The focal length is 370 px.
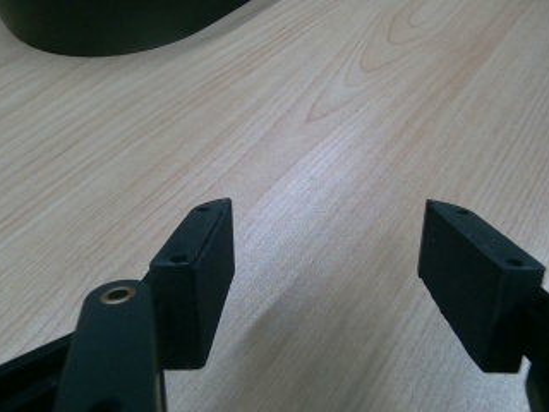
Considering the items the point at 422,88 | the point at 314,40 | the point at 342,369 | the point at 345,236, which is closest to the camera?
the point at 342,369

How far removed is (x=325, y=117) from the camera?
0.170 m

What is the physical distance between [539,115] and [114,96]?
0.662 ft

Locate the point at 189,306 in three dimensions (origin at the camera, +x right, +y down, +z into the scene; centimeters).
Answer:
(-1.6, 1.9, 7.2)

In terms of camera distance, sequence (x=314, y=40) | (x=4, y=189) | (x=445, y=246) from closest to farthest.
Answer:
1. (x=445, y=246)
2. (x=4, y=189)
3. (x=314, y=40)

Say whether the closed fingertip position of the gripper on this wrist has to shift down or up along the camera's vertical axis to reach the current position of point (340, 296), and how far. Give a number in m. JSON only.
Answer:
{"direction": "down", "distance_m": 0.022}

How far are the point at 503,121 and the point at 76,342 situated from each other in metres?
0.181

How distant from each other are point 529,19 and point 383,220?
0.171 metres

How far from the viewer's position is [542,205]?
0.452ft

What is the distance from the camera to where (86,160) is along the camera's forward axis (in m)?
0.163

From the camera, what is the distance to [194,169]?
6.18 inches

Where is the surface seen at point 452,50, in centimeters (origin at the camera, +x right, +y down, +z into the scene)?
(9.5, -8.3, 19.4)

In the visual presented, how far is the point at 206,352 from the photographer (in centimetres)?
7.8

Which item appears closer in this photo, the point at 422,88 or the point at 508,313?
the point at 508,313

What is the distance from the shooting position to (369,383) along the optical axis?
10.7 centimetres

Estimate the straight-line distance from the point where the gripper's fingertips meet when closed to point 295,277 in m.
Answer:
0.023

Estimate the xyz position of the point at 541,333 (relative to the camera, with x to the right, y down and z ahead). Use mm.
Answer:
(47, 22, 62)

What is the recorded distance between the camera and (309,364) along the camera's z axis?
0.365 feet

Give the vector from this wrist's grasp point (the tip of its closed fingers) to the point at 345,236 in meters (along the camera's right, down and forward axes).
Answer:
(0.011, 0.003, 0.022)

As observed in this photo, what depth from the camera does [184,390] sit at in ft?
0.360

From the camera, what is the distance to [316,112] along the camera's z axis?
17.2 centimetres

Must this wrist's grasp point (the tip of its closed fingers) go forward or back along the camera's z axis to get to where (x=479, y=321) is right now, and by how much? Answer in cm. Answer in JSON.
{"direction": "back", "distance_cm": 4.1}

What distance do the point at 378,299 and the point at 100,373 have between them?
92 millimetres

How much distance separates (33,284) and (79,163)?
0.178 feet

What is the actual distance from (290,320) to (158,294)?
5.9cm

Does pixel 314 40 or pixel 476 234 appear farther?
pixel 314 40

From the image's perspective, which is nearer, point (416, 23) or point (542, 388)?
point (542, 388)
